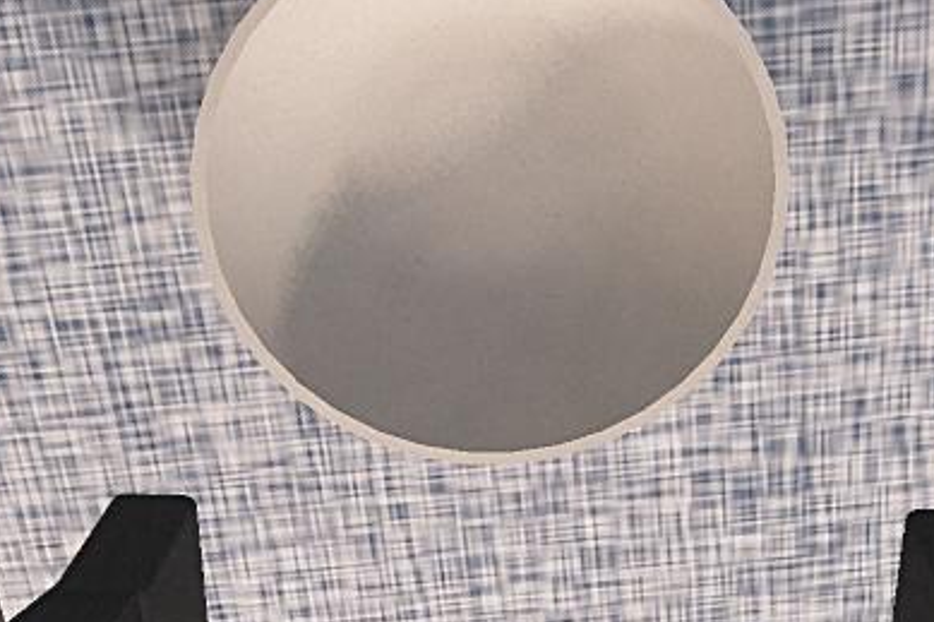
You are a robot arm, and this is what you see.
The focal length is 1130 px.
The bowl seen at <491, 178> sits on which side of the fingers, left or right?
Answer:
Hmm, left.
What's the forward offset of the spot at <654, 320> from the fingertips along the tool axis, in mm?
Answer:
That'd be 129 millimetres.
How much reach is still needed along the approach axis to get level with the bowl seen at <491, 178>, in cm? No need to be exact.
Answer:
14 centimetres forward.
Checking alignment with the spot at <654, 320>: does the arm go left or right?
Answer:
Pretty sure it's right.
